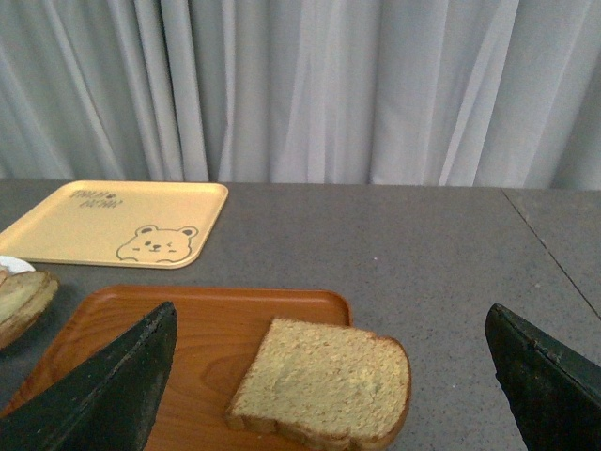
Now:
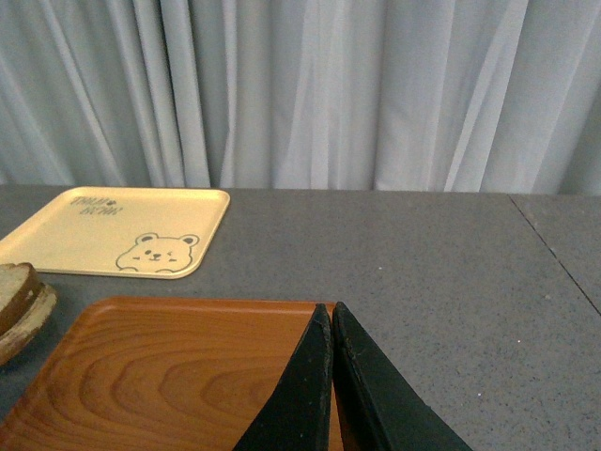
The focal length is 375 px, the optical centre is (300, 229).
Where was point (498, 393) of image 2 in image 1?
[488, 375]
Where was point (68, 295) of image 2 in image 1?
[69, 284]
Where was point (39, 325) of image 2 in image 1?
[41, 309]
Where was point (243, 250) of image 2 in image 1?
[241, 241]
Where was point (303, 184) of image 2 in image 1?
[300, 178]
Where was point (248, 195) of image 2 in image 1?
[246, 189]
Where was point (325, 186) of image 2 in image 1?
[322, 180]
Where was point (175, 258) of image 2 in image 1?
[174, 249]
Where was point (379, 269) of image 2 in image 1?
[374, 259]
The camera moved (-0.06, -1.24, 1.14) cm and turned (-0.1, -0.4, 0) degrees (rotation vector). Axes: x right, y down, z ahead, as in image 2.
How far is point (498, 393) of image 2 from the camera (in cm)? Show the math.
Same point in image 1: (488, 375)
Lens distortion: small
Without the rotation = (488, 375) rotated by (0.1, 0.4, 0) degrees = (491, 375)
Disparity in y = 375 - 393 = -18 px
Pixels from centre = 375 - 229 = 146 px
Depth = (focal length * move down - pixels from centre * move ahead) / disparity = (375 * (-1.24) - 146 * 1.14) / (-18) = (-465 - 166.44) / (-18) = -631.44 / (-18) = 35.1 cm
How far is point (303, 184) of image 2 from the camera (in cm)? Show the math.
Same point in image 1: (300, 178)
Lens distortion: small
Without the rotation = (300, 178) rotated by (0.1, 0.4, 0) degrees = (303, 177)
Disparity in y = 177 - 184 = -7 px, too small to triangulate
Depth ≈ 69.5 cm
